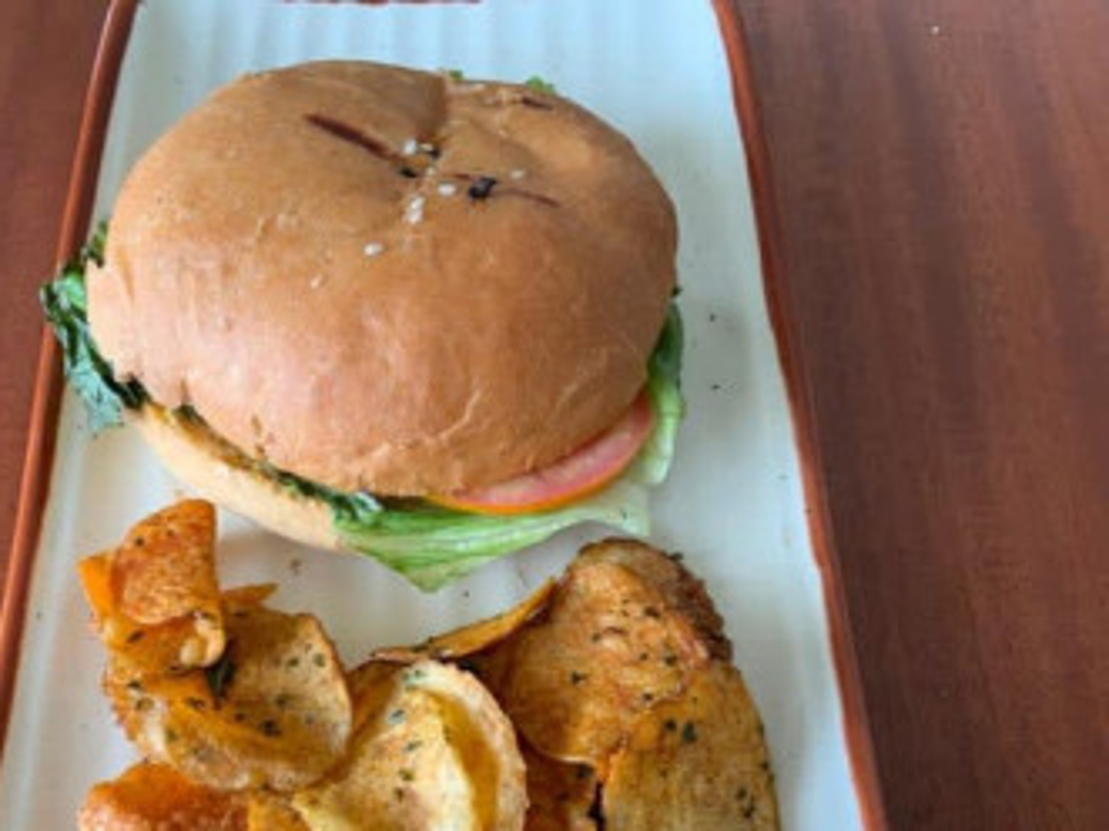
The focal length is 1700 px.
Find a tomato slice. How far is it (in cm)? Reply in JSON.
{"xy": [564, 470], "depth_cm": 34.5}
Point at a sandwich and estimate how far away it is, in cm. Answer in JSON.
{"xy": [390, 316], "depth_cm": 32.8}
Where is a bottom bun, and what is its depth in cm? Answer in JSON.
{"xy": [232, 480], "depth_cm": 35.0}
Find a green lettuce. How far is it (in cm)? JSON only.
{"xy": [397, 521], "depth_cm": 34.5}
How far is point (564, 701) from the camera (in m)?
0.330
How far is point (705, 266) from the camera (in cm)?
40.7
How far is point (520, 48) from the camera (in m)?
0.444
